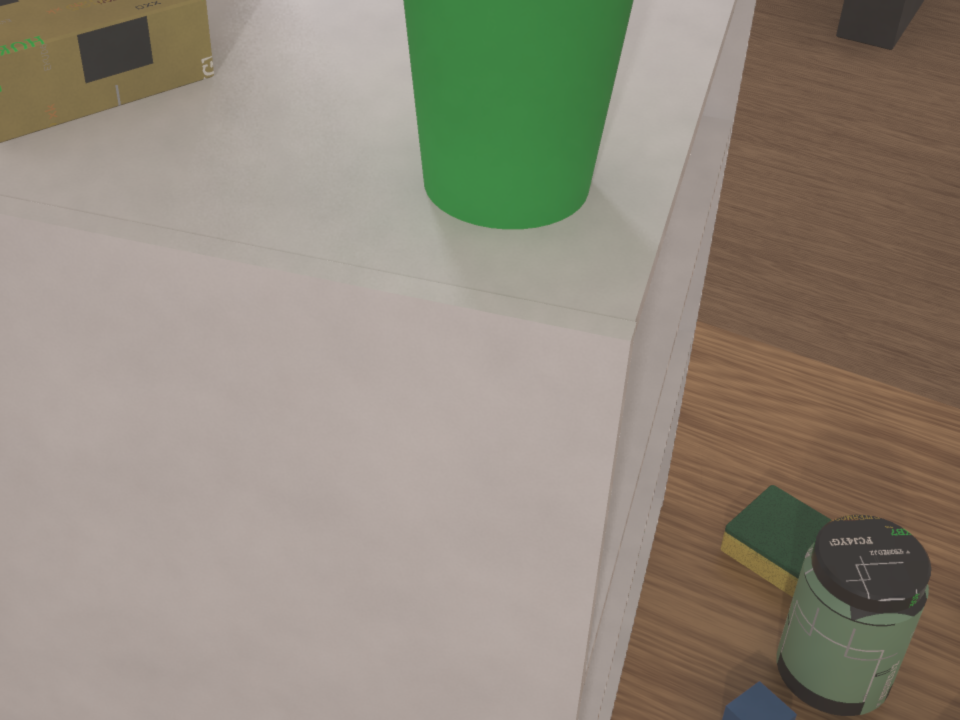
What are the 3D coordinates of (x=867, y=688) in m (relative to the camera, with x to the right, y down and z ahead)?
(0.244, 0.206, 0.798)

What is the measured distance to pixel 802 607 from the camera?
2.598ft

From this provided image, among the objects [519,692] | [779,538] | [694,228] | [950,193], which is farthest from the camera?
[950,193]

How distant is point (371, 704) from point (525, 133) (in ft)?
0.748

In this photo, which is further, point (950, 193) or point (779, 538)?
point (950, 193)

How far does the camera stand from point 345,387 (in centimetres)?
36.7

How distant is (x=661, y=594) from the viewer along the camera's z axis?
0.895 m

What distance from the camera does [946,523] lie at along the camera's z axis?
0.958 metres

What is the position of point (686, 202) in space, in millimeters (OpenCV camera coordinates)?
(111, -84, 679)

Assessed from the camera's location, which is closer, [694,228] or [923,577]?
[694,228]

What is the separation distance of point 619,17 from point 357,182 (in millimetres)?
96

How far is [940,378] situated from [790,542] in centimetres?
143.1

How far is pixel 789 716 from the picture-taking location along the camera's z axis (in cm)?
78.4

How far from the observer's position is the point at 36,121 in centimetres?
39.6

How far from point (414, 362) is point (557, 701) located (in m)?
0.146

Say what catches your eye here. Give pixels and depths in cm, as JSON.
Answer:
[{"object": "jar", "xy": [853, 614], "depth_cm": 75.9}]

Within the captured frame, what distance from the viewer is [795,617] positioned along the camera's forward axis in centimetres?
80.4

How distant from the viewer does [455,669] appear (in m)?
0.435
